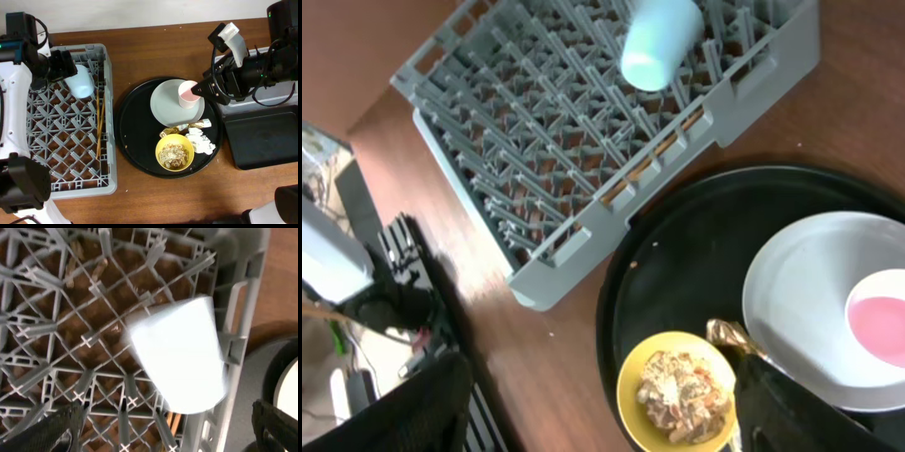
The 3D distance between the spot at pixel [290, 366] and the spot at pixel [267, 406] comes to three hundred ten millimetres.
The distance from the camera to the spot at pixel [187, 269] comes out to two hundred sixty-six millimetres.
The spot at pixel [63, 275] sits two hundred sixty-three millimetres from the camera.
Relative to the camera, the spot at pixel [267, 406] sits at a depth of seventy-nine millimetres.
